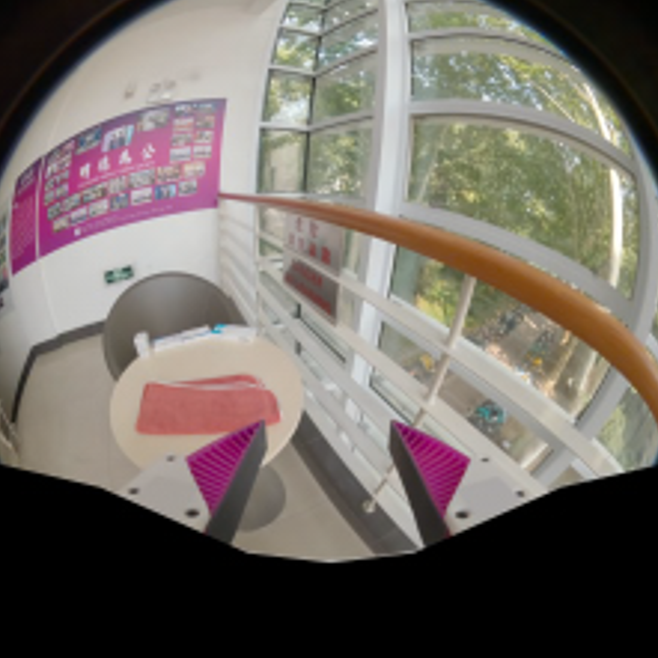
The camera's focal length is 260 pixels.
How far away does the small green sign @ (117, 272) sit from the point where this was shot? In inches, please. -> 73.7 in
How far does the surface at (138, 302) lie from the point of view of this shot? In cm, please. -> 116.0 cm
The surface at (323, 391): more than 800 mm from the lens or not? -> yes
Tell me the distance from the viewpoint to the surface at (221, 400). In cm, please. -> 59.9 cm
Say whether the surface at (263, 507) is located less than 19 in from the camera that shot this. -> no
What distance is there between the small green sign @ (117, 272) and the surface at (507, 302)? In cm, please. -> 314.1 cm
